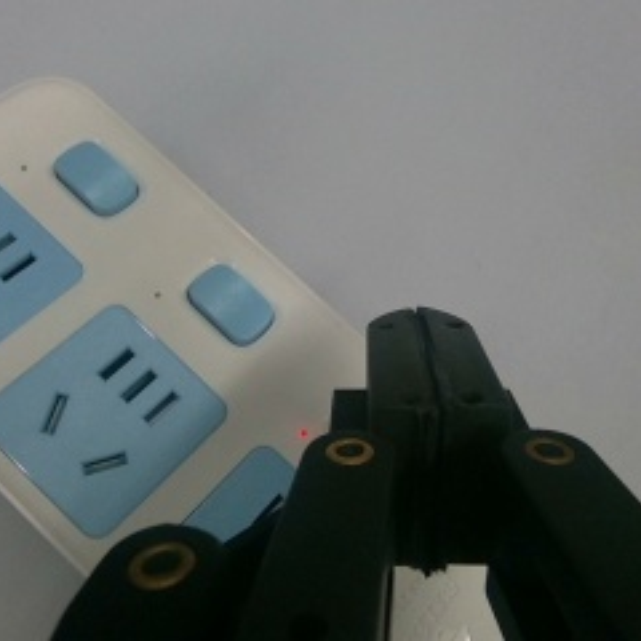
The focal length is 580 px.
Measured across, the small blue switch at pixel (94, 177) comes to one centimetre.
Tip to tip, the small blue switch at pixel (94, 177) measures about two centimetres.
The camera depth at the power strip at pixel (100, 335) is twelve centimetres.
Between the power strip at pixel (100, 335) and the small blue switch at pixel (94, 177), the distance is four centimetres.
